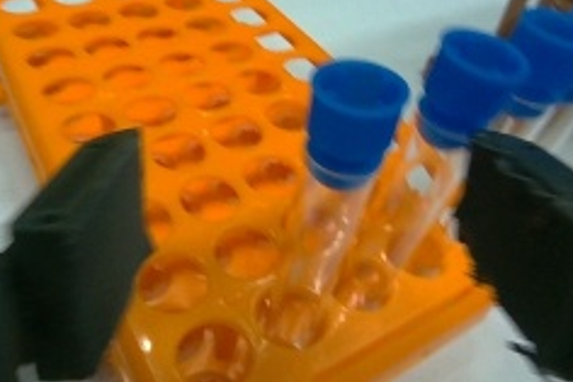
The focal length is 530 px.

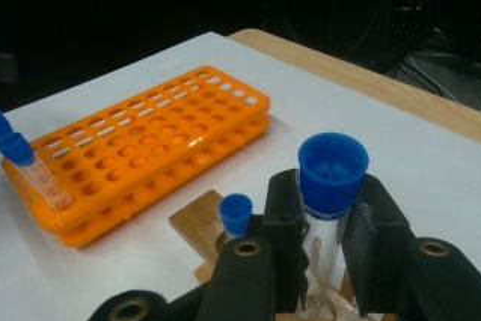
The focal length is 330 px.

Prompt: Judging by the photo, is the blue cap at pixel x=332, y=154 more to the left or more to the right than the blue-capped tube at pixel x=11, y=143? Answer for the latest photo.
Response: right

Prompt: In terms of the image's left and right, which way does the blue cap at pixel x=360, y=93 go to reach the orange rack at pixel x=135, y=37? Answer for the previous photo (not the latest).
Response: left

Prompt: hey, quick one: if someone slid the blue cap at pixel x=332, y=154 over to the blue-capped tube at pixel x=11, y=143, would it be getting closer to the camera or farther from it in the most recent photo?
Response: farther

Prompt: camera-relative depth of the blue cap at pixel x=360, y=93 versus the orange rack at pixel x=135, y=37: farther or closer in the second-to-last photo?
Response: closer

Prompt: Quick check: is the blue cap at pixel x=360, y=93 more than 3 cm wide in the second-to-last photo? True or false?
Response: false

